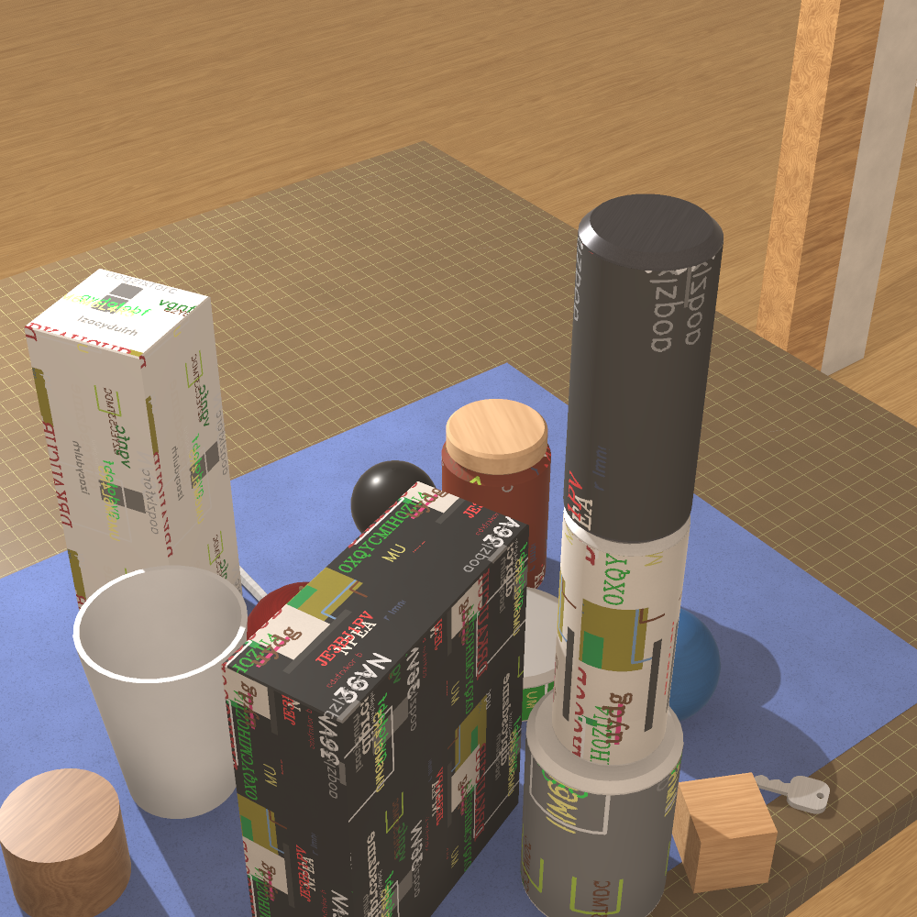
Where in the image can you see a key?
(799,792)

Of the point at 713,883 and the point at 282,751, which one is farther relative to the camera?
the point at 713,883

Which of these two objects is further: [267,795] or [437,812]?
[437,812]

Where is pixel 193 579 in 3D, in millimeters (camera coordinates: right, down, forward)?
(-139, 63, 813)

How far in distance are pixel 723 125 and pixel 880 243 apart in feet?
3.42

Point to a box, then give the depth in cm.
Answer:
(383,715), 64.7 cm

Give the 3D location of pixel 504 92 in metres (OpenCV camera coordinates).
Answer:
(0.113, -0.892, 3.772)

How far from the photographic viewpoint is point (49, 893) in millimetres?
756

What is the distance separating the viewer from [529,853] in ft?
2.49

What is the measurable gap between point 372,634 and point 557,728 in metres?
0.11

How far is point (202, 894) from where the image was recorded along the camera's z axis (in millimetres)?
785

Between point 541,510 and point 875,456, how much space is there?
29.0cm

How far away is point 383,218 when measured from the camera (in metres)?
1.36

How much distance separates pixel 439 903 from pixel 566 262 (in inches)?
25.87

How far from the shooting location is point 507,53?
13.006 feet

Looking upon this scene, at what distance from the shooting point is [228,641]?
81.8cm

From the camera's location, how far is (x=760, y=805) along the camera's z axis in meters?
0.78

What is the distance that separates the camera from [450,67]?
3.89 m

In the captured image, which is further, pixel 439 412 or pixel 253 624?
pixel 439 412
